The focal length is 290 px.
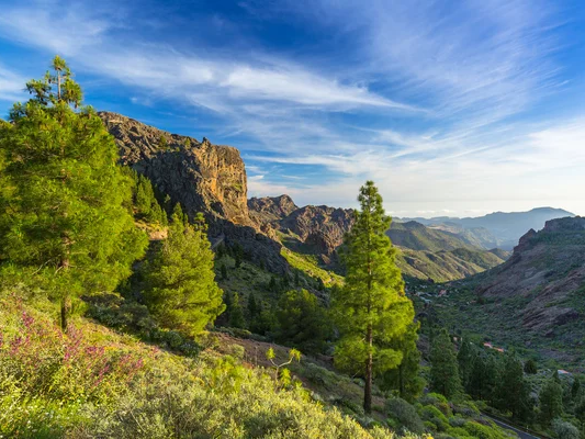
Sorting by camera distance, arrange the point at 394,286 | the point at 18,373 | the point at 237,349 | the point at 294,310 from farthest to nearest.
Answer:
1. the point at 294,310
2. the point at 237,349
3. the point at 394,286
4. the point at 18,373

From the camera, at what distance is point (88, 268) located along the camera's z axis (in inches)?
393

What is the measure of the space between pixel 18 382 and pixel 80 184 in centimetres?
592

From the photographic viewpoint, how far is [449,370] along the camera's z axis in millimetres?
33376

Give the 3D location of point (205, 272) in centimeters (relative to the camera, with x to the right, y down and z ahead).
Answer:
(-595, 369, 2025)

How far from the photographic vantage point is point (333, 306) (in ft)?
56.1

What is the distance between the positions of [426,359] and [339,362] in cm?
6460

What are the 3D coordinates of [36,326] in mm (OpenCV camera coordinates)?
(-7992, 3360, 9174)

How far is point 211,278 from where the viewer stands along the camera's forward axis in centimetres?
2121

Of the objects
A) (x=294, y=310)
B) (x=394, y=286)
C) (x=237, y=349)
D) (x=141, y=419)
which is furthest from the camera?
(x=294, y=310)

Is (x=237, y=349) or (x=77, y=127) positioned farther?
(x=237, y=349)

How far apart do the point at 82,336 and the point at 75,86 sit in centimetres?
843

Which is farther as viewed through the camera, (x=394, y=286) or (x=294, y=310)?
(x=294, y=310)

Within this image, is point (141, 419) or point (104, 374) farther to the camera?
point (104, 374)

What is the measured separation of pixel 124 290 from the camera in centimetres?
3669

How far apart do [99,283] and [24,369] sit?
4.86 meters

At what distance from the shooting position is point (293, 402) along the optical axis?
5.80m

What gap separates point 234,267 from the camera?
260ft

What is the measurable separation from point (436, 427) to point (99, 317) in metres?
20.7

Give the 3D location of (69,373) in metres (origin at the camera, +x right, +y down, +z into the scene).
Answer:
(-5.02, 3.49, 6.61)

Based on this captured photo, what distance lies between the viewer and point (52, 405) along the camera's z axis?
564 centimetres

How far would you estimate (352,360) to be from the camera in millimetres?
16599

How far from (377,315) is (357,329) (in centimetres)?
147
